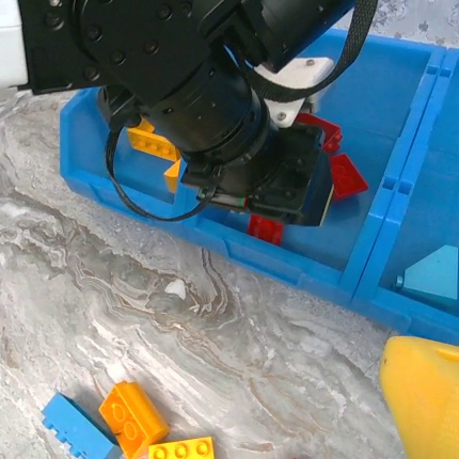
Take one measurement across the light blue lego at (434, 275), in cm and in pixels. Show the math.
Real size ≈ 3.9 cm
Edges: (405, 274), (457, 276)
Apparent size = sqrt((457 - 405)^2 + (276 - 274)^2) = 52 px
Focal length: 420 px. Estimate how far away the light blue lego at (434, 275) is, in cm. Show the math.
Distance = focal length * real size / apparent size = 420 * 3.9 / 52 = 31.5 cm
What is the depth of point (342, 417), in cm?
31.5
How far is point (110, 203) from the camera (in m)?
0.435
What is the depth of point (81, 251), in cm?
44.3
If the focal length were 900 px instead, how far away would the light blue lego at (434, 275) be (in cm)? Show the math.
Distance = focal length * real size / apparent size = 900 * 3.9 / 52 = 67.5 cm
